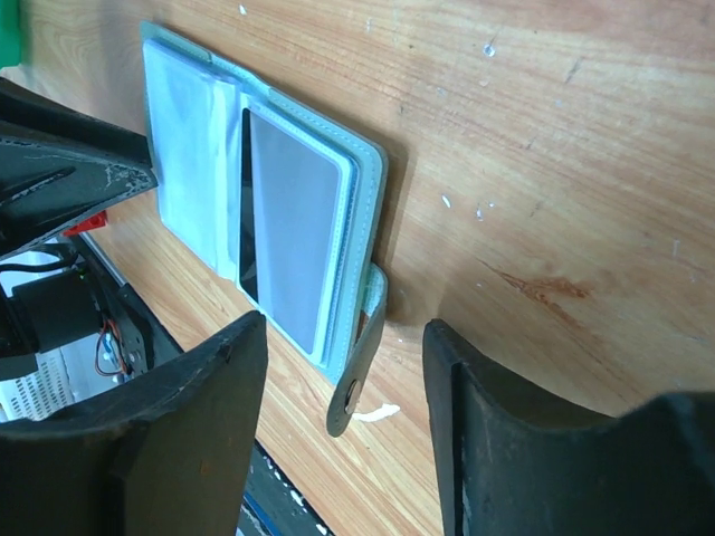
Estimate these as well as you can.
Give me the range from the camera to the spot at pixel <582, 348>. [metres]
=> 0.118
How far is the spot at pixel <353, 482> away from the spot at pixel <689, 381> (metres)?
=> 0.164
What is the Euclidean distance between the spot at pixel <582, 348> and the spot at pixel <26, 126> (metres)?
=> 0.257
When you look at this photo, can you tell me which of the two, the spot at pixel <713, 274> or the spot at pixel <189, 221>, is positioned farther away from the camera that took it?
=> spot at pixel <189, 221>
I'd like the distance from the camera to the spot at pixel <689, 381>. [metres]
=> 0.102
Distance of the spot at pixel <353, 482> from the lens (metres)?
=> 0.226
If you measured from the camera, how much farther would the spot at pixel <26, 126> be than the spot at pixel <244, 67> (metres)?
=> 0.046
